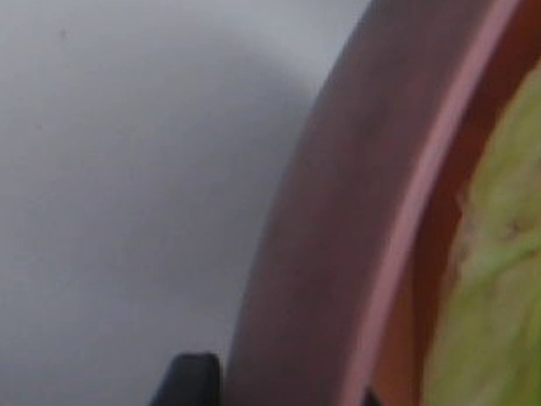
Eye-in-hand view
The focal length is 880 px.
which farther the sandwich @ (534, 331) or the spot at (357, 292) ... the sandwich @ (534, 331)
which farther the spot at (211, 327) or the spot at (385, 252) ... the spot at (211, 327)
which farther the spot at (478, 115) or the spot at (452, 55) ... the spot at (478, 115)
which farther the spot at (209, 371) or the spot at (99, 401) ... the spot at (99, 401)
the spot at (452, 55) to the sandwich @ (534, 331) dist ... 0.048 meters
